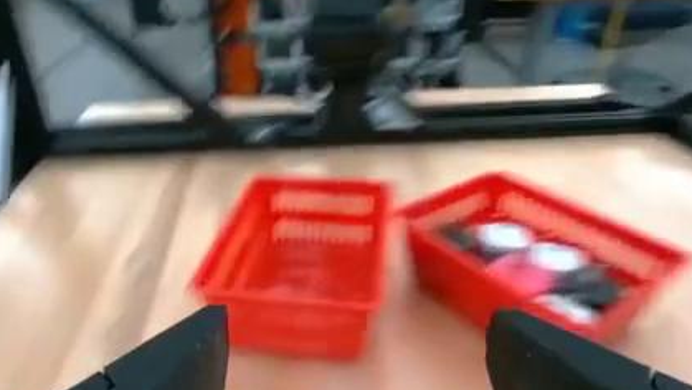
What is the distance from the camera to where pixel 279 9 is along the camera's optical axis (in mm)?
2199

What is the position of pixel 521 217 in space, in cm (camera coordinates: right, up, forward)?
(13.5, -1.8, 42.7)

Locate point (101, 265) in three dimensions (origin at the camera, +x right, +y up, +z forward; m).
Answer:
(-0.206, -0.059, 0.433)

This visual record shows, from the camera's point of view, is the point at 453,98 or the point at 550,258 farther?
the point at 453,98

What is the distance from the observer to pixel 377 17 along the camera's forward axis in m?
0.57

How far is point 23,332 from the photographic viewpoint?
0.36 m

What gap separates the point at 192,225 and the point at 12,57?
0.27 m

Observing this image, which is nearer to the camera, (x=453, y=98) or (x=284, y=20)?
(x=453, y=98)

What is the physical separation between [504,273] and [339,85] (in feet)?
1.09

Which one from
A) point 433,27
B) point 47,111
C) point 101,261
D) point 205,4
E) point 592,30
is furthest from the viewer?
point 592,30

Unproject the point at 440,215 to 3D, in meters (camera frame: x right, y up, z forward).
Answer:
(0.069, -0.016, 0.406)

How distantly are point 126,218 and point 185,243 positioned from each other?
8.5cm

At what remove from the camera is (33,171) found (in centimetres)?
60.5

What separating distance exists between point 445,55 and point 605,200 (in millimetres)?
1796

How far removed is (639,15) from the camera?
2670mm

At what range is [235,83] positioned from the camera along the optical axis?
2.55 m

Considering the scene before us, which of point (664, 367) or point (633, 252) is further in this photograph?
point (633, 252)

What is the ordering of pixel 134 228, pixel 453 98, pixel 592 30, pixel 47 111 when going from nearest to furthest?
pixel 134 228, pixel 47 111, pixel 453 98, pixel 592 30

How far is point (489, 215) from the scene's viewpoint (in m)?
0.43

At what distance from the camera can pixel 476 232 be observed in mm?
412

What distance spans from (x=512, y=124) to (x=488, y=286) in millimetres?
360

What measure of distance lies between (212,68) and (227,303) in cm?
248.6

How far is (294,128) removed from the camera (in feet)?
2.11
